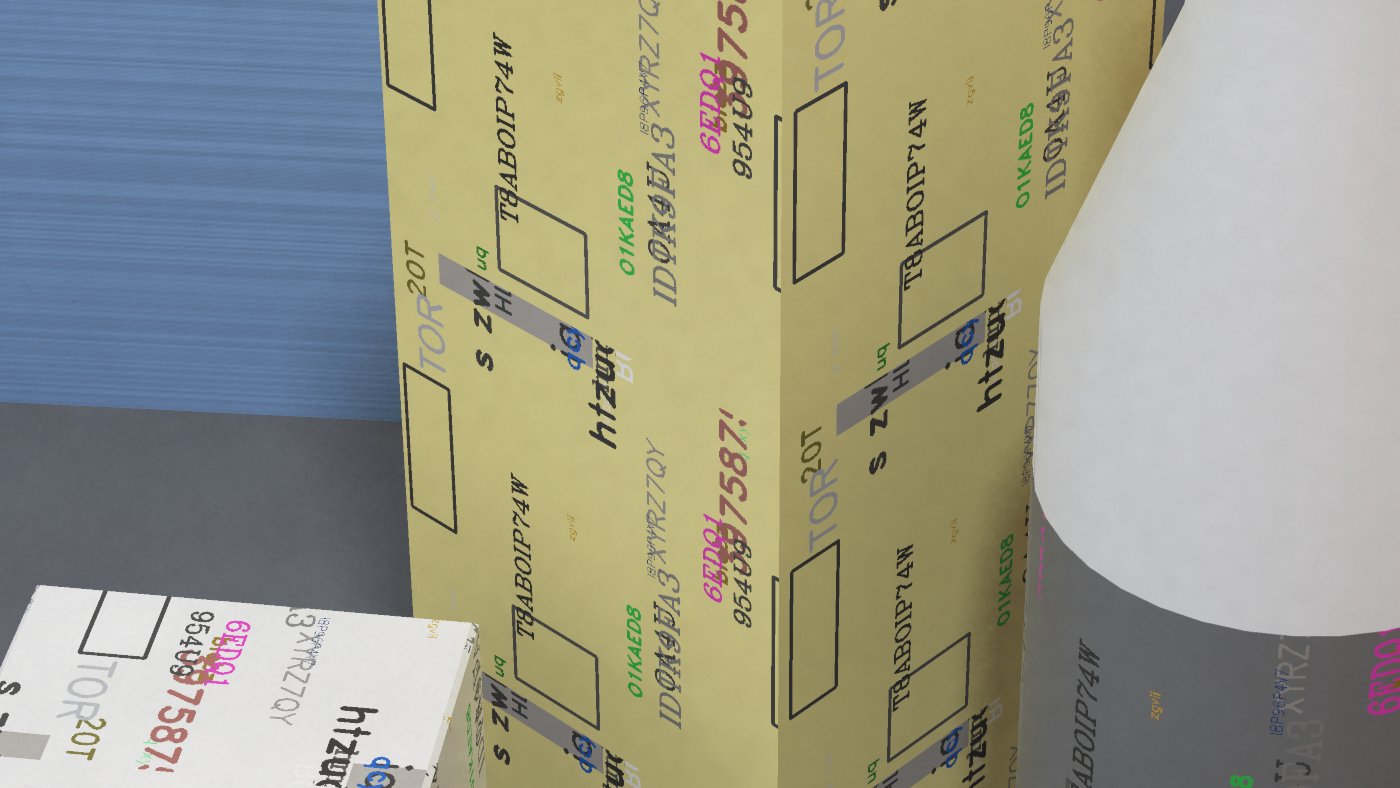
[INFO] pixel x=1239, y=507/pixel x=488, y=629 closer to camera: pixel x=1239, y=507
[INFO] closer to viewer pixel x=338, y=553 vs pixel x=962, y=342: pixel x=962, y=342
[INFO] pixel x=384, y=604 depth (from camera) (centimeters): 66.1
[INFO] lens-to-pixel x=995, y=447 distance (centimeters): 54.2
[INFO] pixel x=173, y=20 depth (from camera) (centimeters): 66.0
